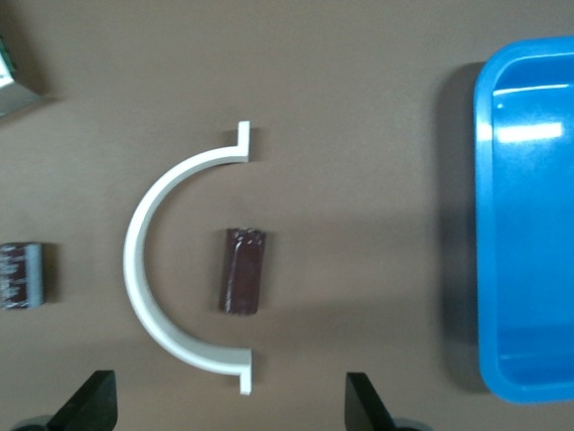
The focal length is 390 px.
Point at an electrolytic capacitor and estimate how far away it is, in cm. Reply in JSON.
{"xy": [20, 271], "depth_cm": 27.5}
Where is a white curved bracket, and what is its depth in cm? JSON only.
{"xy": [212, 357], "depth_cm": 29.5}
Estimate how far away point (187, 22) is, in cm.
28.5
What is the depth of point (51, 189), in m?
0.29
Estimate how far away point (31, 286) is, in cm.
28.0
